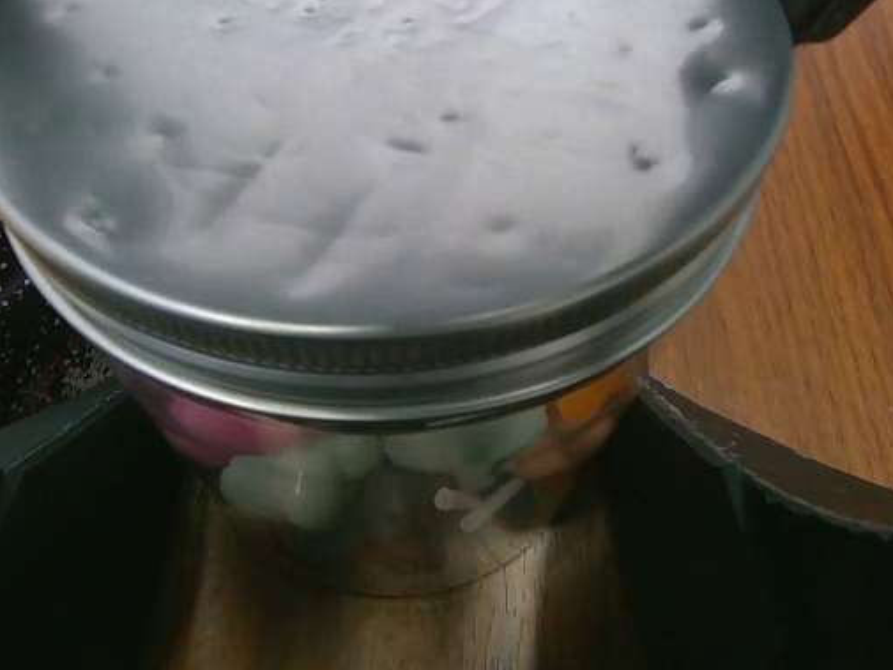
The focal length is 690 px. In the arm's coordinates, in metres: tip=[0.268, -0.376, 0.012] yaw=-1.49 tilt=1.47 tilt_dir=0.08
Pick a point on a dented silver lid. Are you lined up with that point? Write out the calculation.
Dented silver lid: pixel (368, 91)
Spot straight below the gripper: (394, 368)
Offset right in the image ~ 0.004 m
Offset up in the image ~ -0.018 m, ignoring height (the point only appears above the landing spot because of the viewpoint)
Image right, in the arm's axes = (cos(yaw), sin(yaw)) = (cos(-1.49), sin(-1.49)) = (0.081, -0.997)
Image up, in the arm's axes = (-sin(yaw), cos(yaw)) = (0.997, 0.081)
Move = offset right * image right + offset up * image up = 0.004 * (0.081, -0.997) + (-0.018) * (0.997, 0.081) = (-0.018, -0.005) m
New position = tip + move = (0.268, -0.376) + (-0.018, -0.005) = (0.250, -0.381) m
Length of the move = sqrt((-0.018)**2 + (-0.005)**2) = 0.019 m
Lined up (within 0.02 m)? 0.019 < 0.02, so yes
